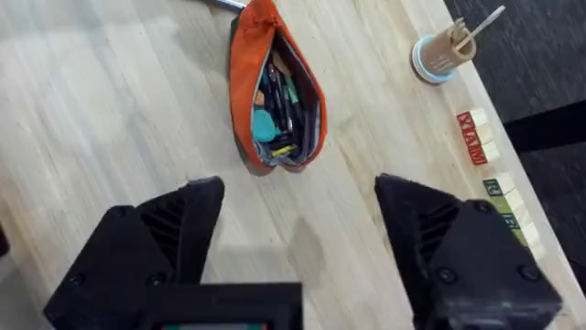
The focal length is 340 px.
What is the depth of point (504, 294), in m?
0.10
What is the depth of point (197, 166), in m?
0.44
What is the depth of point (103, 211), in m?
0.40
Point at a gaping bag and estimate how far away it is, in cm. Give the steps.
Location: (276, 92)
Edges: (229, 90), (316, 79)
Size in pixels = √((316 − 229)² + (90 − 79)²) = 88 px
Real size ≈ 10.7 cm
Distance = focal length × real size / size in pixels = 340 × 10.7 / 88 = 41.3 cm
